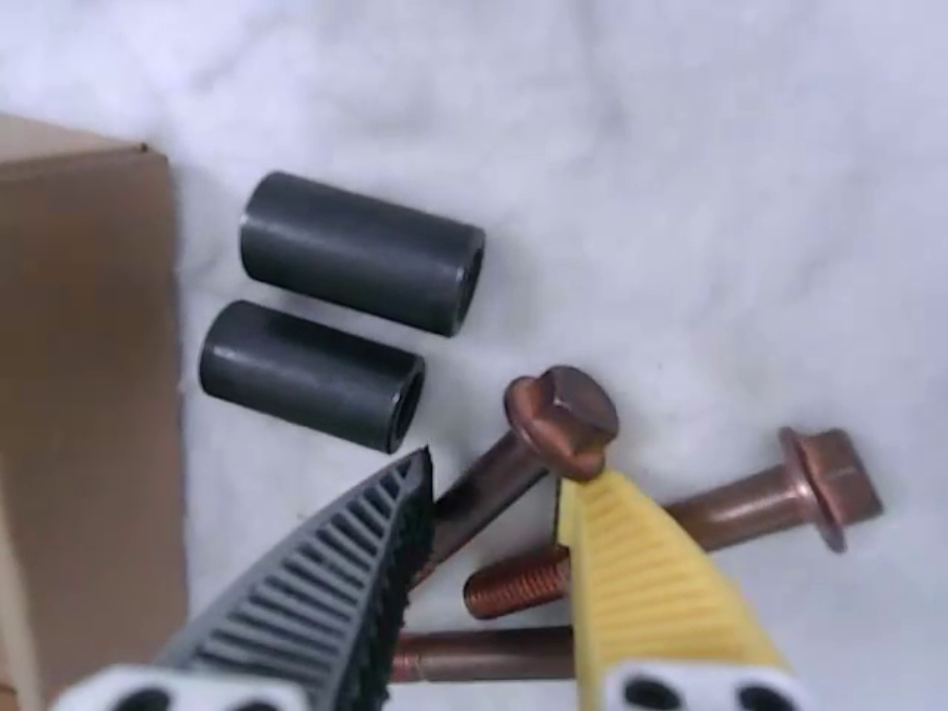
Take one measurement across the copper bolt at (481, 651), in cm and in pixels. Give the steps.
Real span ≈ 1.2 cm
Endpoints: (481, 631), (482, 680)
Span in the image = √((482 - 481)² + (680 - 631)²) = 49 px
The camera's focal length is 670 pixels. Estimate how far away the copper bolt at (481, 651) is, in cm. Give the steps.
Depth = focal length · real span / span in the image = 670 · 1.2 / 49 = 16.4 cm
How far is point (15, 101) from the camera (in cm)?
13.6
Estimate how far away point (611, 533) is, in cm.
10.9
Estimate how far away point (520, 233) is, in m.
0.132
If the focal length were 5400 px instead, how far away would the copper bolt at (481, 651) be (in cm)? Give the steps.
Depth = focal length · real span / span in the image = 5400 · 1.2 / 49 = 132.2 cm
